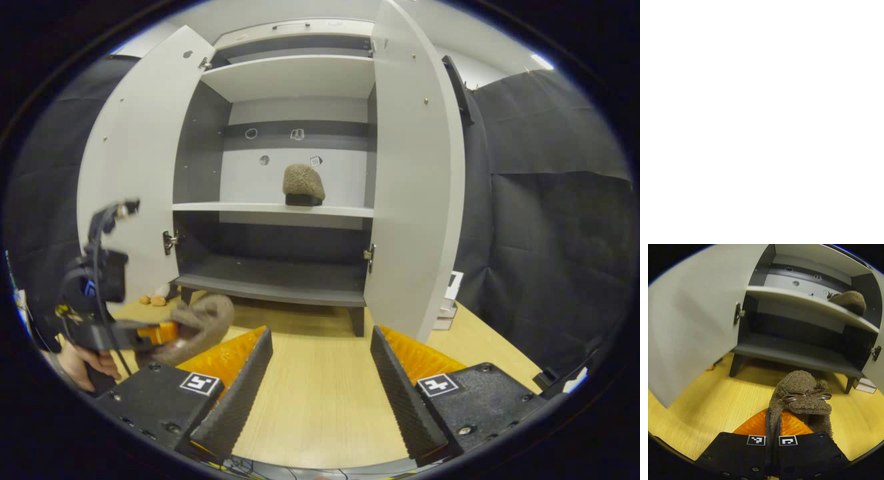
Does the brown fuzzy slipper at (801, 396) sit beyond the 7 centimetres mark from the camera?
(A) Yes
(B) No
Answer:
A
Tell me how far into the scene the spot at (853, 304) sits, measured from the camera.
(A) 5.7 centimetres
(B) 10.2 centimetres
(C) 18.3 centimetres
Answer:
C
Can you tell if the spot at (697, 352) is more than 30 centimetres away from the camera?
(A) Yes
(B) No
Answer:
B
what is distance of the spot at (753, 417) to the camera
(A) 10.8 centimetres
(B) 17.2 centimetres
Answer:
A
